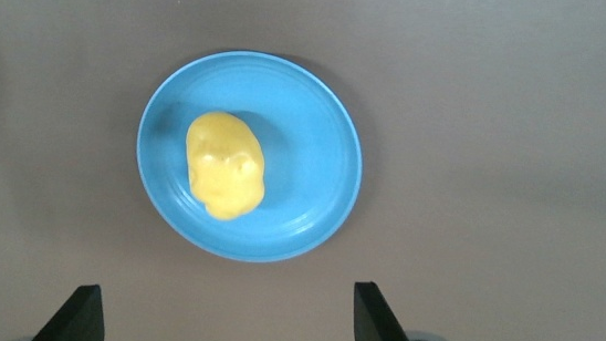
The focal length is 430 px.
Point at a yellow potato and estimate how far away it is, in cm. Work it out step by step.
Pixel: (225, 165)
Edges: (225, 113), (225, 219)
Size in the image = 219 - 113 = 106 px
Actual size: about 8.8 cm
Distance = focal length * actual size / size in the image = 430 * 8.8 / 106 = 35.7 cm
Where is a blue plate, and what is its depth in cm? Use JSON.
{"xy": [332, 190], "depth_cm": 37.3}
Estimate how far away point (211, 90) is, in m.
0.365
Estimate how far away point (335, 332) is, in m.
0.441
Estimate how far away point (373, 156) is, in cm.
36.9
